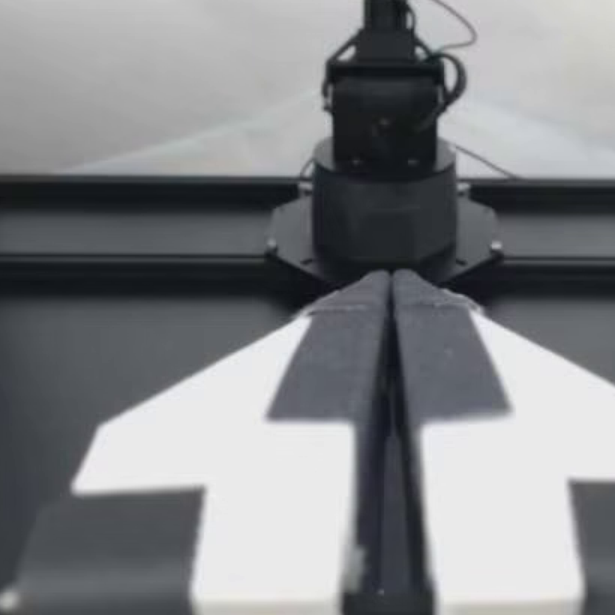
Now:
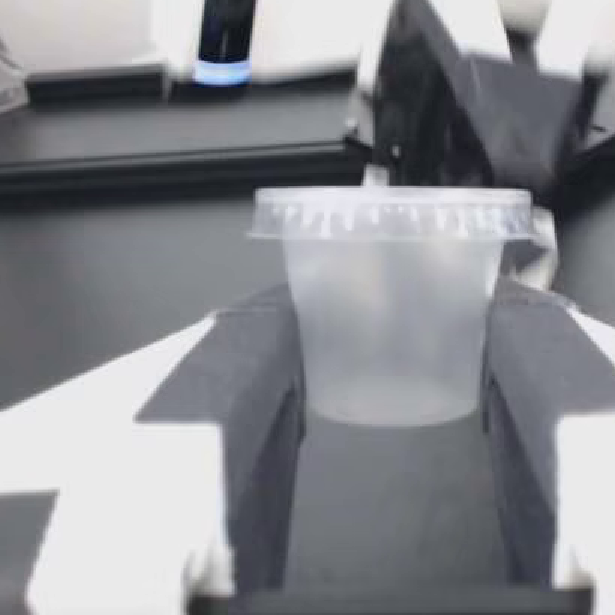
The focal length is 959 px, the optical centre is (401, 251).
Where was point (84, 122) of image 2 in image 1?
[42, 220]
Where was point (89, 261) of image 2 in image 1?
[56, 340]
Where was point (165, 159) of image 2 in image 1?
[118, 261]
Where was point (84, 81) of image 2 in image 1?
[42, 185]
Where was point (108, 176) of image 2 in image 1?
[69, 270]
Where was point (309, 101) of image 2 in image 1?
[234, 218]
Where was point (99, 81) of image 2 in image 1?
[55, 186]
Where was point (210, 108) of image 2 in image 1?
[151, 218]
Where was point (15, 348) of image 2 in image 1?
[1, 406]
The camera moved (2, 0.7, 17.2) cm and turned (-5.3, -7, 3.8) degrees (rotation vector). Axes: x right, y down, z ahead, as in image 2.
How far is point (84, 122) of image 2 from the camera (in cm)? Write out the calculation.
Match in image 1: (42, 220)
Lens distortion: small
Corrected for the turn = (42, 220) rotated by (5.3, 7, -3.8) degrees = (165, 153)
Parallax in x = 165 - 84 = 81 px
Pixels from centre = 165 - 401 = -236 px
Depth = (focal length · move right - pixels from centre · move ahead) / parallax = (959 · 2 - (-236) · 17.2) / 81 = (1918 - (-4059.2)) / 81 = 5977.2 / 81 = 73.8 cm
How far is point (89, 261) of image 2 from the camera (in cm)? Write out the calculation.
Match in image 1: (56, 340)
Lens distortion: small
Corrected for the turn = (56, 340) rotated by (5.3, 7, -3.8) degrees = (188, 267)
Parallax in x = 188 - 89 = 99 px
Pixels from centre = 188 - 401 = -213 px
Depth = (focal length · move right - pixels from centre · move ahead) / parallax = (959 · 2 - (-213) · 17.2) / 99 = (1918 - (-3663.6)) / 99 = 5581.6 / 99 = 56.4 cm
